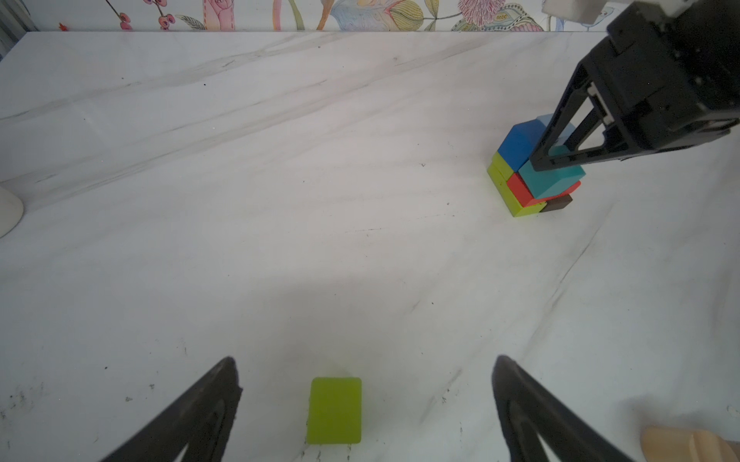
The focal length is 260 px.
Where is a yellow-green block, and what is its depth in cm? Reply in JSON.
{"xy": [335, 401], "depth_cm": 15.0}
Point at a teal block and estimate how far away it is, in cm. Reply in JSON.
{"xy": [548, 183], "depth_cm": 22.6}
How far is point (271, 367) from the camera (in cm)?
18.2
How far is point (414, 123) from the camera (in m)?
0.323
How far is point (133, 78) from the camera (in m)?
0.325
